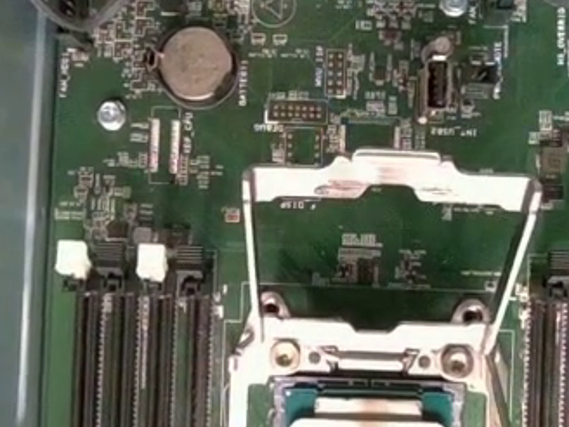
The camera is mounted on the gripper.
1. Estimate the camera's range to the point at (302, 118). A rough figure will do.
19 cm
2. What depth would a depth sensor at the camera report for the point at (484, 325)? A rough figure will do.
18 cm
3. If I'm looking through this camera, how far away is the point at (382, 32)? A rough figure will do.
19 cm
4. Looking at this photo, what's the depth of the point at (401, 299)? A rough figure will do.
19 cm
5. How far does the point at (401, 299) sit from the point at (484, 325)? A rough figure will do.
2 cm
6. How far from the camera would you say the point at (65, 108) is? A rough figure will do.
20 cm
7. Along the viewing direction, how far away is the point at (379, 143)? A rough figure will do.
19 cm
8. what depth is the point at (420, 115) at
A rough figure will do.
19 cm
